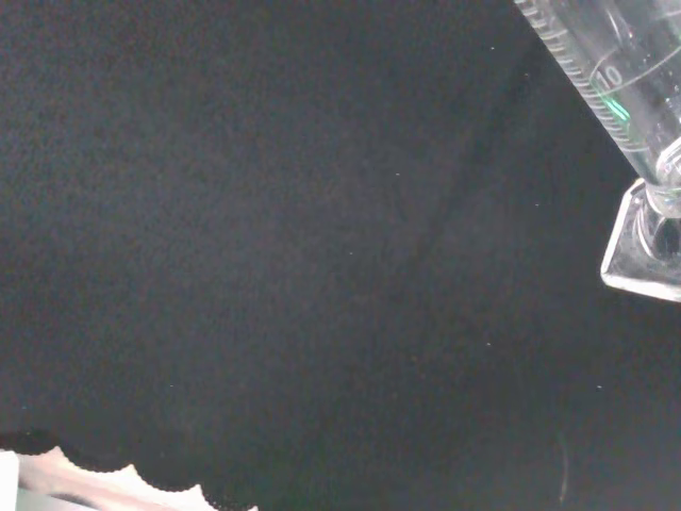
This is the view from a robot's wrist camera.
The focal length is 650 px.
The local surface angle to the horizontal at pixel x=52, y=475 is 1 deg.
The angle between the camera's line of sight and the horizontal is 67 deg.
